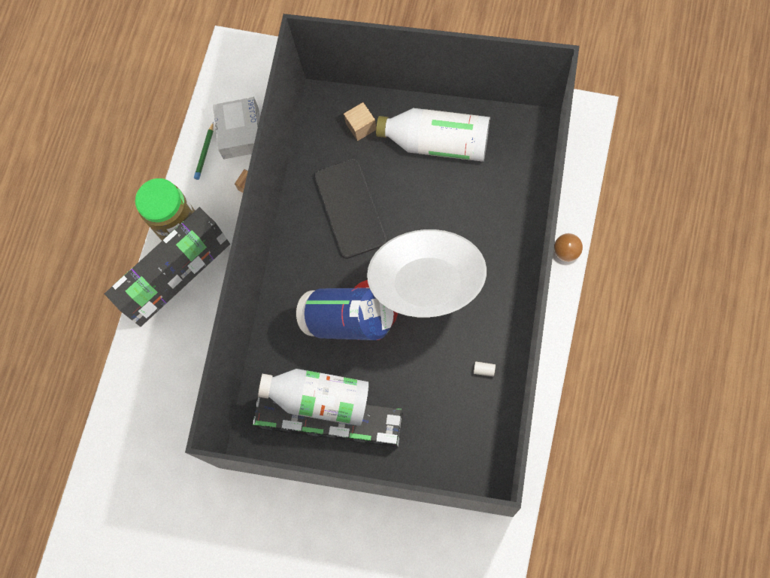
(1) How far away does the box seen at [168, 267] sit from the point where this was shot? Answer in a sentence.
Solution: The depth at the box seen at [168, 267] is 1.30 meters.
(2) Estimate, in the real 3D scene, the distance from the box seen at [168, 267] to the plate seen at [426, 273]. Answer in a sentence.
Solution: The distance of the box seen at [168, 267] from the plate seen at [426, 273] is about 0.35 meters.
(3) distance point [410, 184] and the pencil seen at [204, 153]
Answer in a sentence.
Solution: The direct distance between point [410, 184] and the pencil seen at [204, 153] works out to 0.31 meters.
(4) Need to know the nearer one: the plate seen at [426, 273] or the pencil seen at [204, 153]. Answer in a sentence.
Solution: Looking at the plate seen at [426, 273] and the pencil seen at [204, 153], the camera sits closer to the plate.
(5) What depth does the camera see point [410, 184] at? Tell me briefly.
Solution: The camera is separated from point [410, 184] by 1.40 meters.
(6) Tell me how far it is between point [269, 89] and point [127, 306]. Tell me briefly.
Solution: Point [269, 89] and point [127, 306] are 0.35 meters apart.
(7) What's the distance to point [243, 292] from the camera position? Answer in a sentence.
Solution: From the look of it, point [243, 292] is 1.28 meters from the camera.
